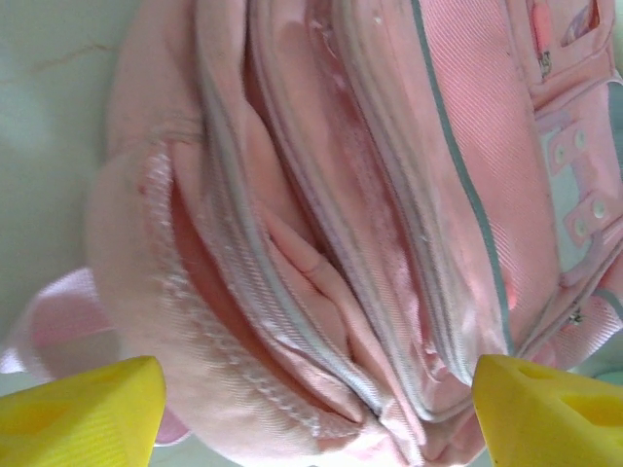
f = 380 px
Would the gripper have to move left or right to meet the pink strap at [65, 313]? left
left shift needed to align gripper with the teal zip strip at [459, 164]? no
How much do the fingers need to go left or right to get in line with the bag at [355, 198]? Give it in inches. 0.5 inches right
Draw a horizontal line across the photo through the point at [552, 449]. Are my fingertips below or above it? above
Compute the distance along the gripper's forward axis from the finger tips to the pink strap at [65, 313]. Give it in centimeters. around 4.1 centimeters
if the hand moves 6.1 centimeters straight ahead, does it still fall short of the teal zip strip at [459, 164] yes
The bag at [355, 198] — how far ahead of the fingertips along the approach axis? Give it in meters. around 0.059 meters
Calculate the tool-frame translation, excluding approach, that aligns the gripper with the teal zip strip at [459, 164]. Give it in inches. 2.5 inches right, 1.0 inches up
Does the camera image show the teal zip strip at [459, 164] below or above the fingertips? above
